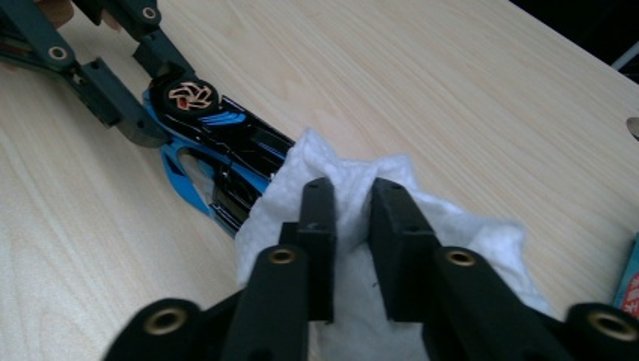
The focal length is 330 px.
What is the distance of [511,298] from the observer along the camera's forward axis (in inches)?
2.12

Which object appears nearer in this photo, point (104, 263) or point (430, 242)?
point (430, 242)

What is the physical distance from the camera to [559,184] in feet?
0.80

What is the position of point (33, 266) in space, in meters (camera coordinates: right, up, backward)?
(-0.127, -0.039, -0.145)

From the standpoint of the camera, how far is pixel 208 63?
0.24 meters

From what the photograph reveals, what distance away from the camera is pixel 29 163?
170 millimetres

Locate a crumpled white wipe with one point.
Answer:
(452, 232)

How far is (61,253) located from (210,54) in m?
0.16

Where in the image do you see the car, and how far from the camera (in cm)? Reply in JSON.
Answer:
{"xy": [226, 142], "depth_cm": 12.9}

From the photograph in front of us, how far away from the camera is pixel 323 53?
10.77 inches

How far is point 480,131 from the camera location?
10.17 inches

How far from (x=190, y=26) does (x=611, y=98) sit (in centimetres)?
40.7

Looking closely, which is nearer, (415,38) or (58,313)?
(58,313)

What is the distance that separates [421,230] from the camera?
70 mm

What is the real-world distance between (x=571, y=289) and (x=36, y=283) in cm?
28.0

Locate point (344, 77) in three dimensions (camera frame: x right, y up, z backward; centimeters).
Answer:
(2.0, 8.2, -26.1)

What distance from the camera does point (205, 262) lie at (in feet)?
0.53

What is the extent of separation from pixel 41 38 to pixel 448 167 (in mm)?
226

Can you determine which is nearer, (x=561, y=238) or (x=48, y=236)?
(x=48, y=236)
